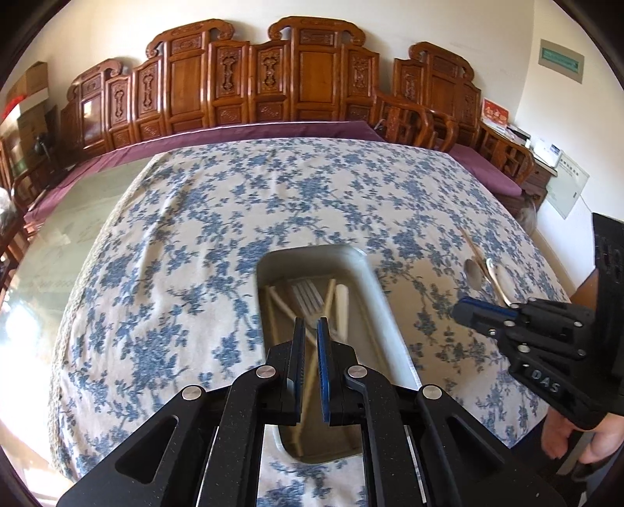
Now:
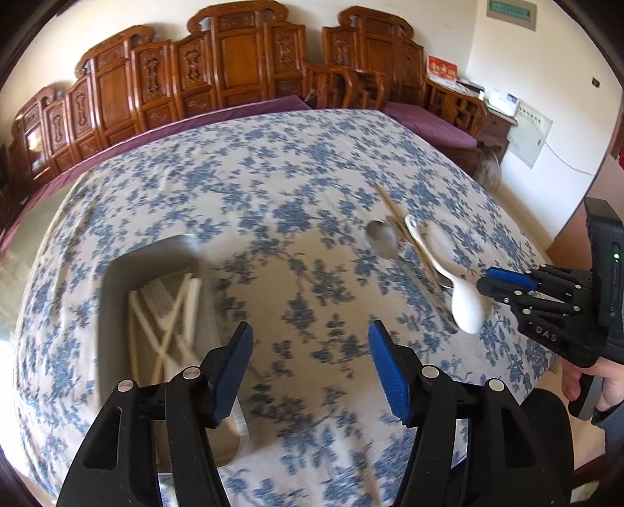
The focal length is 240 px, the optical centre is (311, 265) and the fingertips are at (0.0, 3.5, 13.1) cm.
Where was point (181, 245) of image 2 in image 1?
[341, 254]
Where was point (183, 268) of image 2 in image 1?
[327, 274]
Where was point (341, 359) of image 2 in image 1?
[453, 359]
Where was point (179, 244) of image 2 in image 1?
[339, 253]
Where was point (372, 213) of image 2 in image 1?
[462, 252]
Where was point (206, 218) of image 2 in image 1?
[334, 232]
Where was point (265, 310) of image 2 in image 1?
[402, 318]
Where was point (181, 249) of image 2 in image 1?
[338, 257]
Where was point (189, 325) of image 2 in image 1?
[343, 324]
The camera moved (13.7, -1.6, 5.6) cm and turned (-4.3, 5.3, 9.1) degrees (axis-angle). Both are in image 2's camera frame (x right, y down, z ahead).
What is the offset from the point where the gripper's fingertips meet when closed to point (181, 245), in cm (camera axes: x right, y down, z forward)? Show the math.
Same point in image 1: (341, 254)
Lens distortion: too large to triangulate
Estimated depth ≈ 22.0 cm
Right of the camera ≈ -13.4 cm
Down from the camera ≈ -2.1 cm
From the fingertips = (right, down, depth) - fingertips = (-13.4, -2.1, 22.0) - (0.0, 3.5, 13.1) = (-13.4, -5.6, 8.9) cm
Is that point where the fingertips would close? no
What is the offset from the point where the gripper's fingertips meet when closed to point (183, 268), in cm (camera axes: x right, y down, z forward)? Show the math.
Same point in image 1: (327, 274)
Lens distortion: too large to triangulate
Estimated depth ≈ 24.4 cm
Right of the camera ≈ -14.4 cm
Down from the camera ≈ 0.4 cm
From the fingertips = (right, down, depth) - fingertips = (-14.4, 0.4, 24.4) - (0.0, 3.5, 13.1) = (-14.4, -3.1, 11.3) cm
Is that point where the fingertips would close? no
